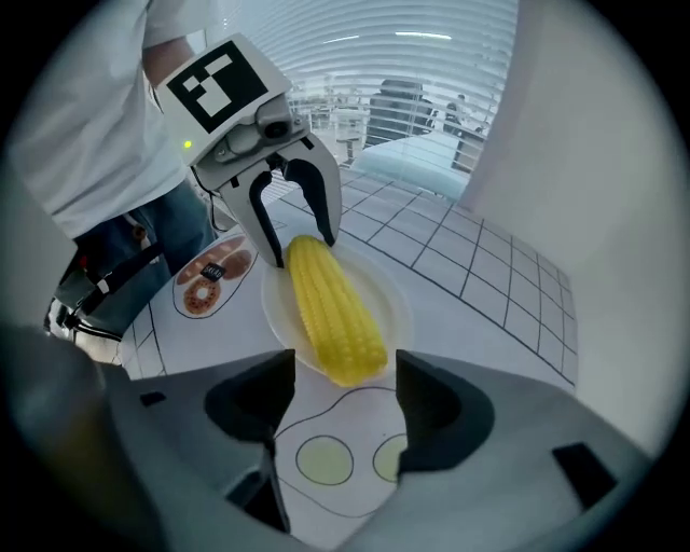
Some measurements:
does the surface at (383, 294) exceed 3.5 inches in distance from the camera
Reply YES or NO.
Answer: YES.
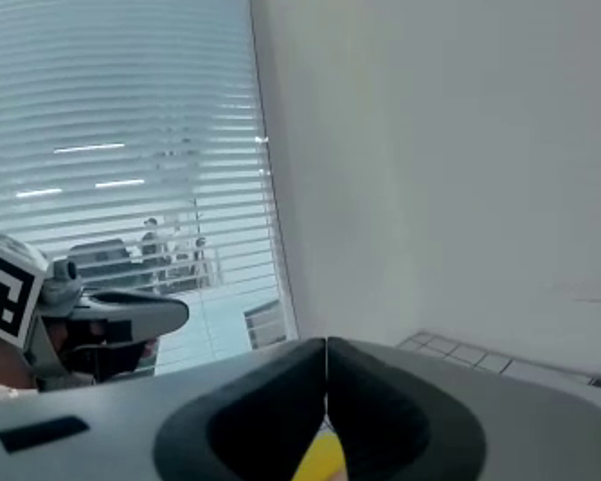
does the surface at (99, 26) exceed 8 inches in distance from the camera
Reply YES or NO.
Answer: YES.
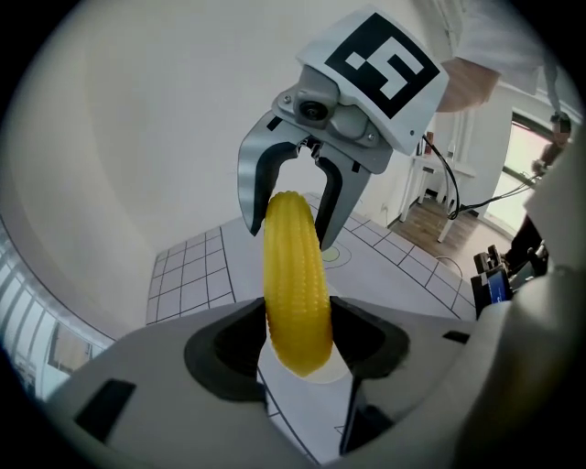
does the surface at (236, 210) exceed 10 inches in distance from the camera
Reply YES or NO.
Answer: YES.
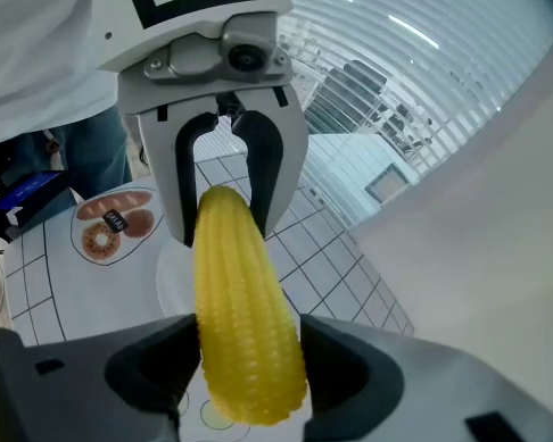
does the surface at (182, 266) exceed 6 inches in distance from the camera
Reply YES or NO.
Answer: YES.
